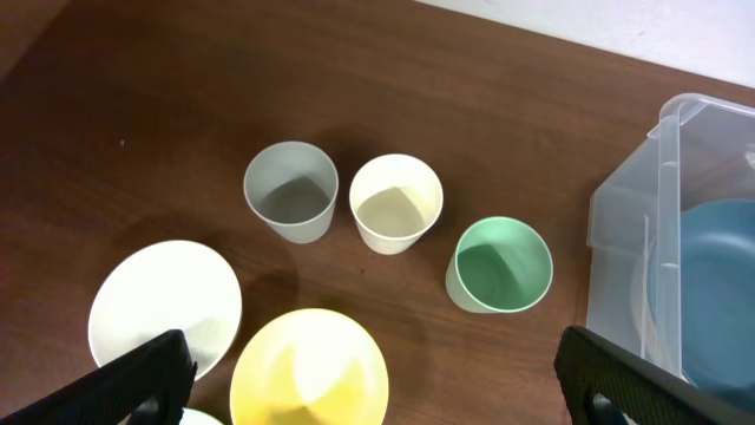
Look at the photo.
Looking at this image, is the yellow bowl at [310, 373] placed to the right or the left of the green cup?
left

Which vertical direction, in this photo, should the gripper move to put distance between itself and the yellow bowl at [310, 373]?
up

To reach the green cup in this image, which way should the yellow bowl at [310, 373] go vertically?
up

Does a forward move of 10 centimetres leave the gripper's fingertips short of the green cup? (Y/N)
Y

